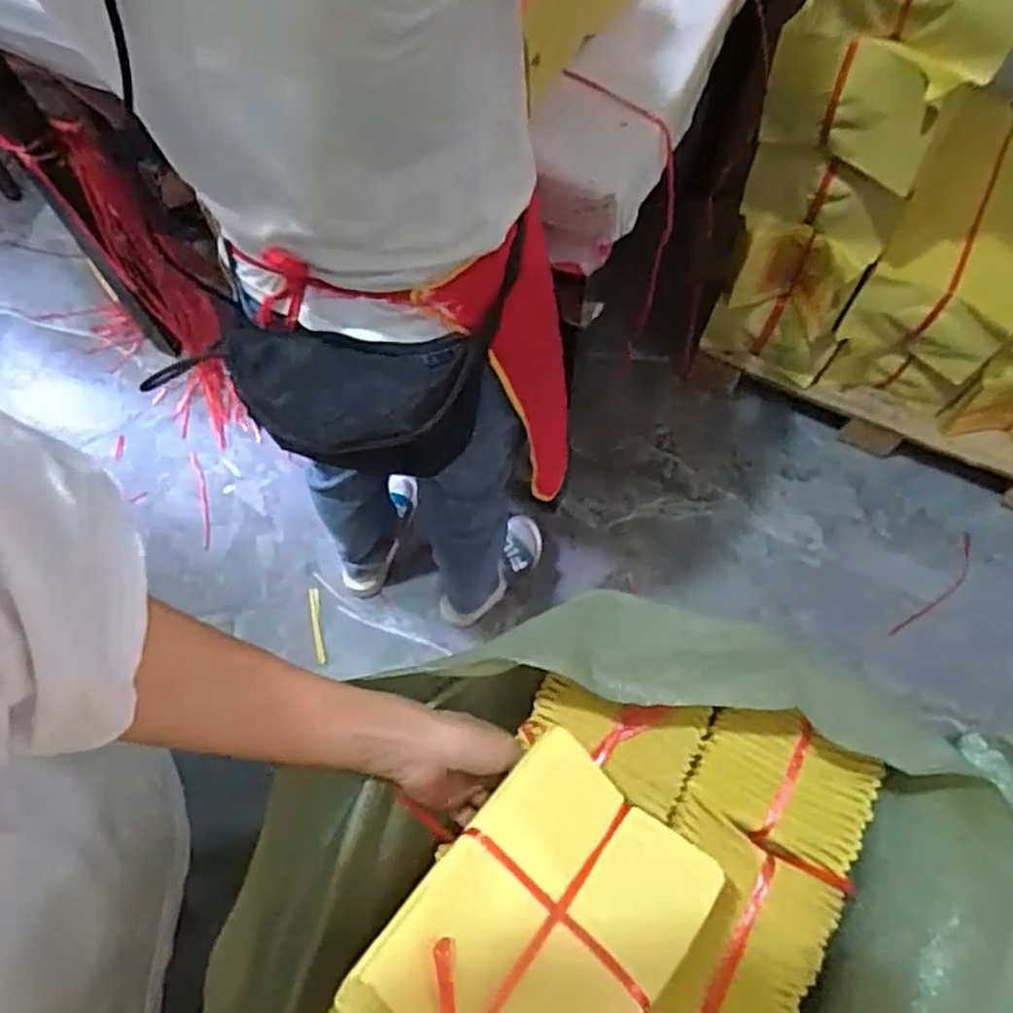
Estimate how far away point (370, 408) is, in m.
0.645
